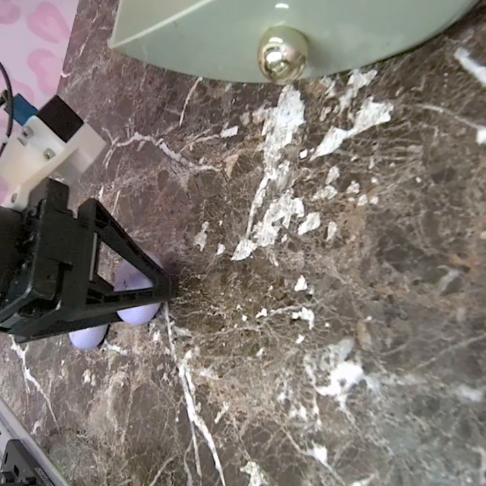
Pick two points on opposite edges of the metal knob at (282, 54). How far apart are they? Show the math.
True span ≈ 2.2 cm
Edge pixels: (258, 54), (308, 54)
Span in the image = 308 - 258 = 50 px
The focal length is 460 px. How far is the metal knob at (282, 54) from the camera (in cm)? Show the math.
Distance = focal length × true span / span in the image = 460 × 2.2 / 50 = 20.2 cm
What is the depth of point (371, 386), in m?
0.20
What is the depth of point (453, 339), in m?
0.18
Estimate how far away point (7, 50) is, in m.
0.65
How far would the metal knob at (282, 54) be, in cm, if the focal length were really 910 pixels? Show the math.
Distance = focal length × true span / span in the image = 910 × 2.2 / 50 = 40.0 cm
